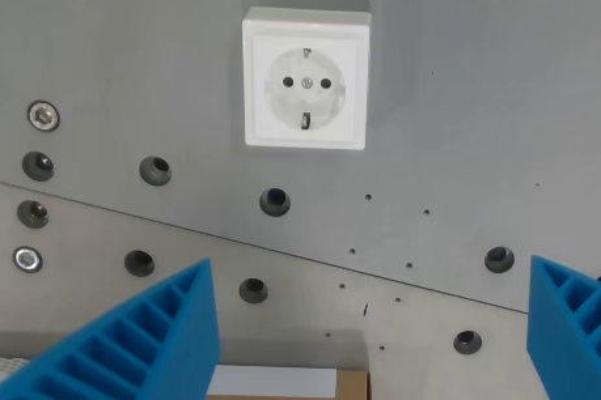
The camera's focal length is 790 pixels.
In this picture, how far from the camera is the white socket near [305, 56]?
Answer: 38.5 cm
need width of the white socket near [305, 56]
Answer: 6.0 cm
